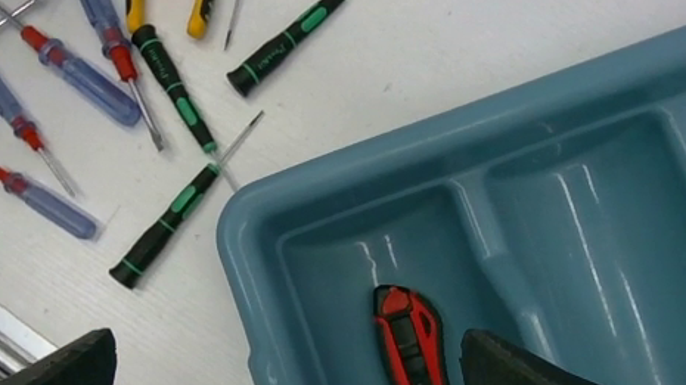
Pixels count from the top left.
<question>If one arm comes in from the left edge of the photo and another from the right, which arm is nearer to the tray seen at (570, 213), left or right?</question>
<answer>right</answer>
<question>Suppose a half-photo thumbnail must exclude the part of the tray seen at (570, 213). Which half, right or left, should it show?</question>
<answer>left</answer>
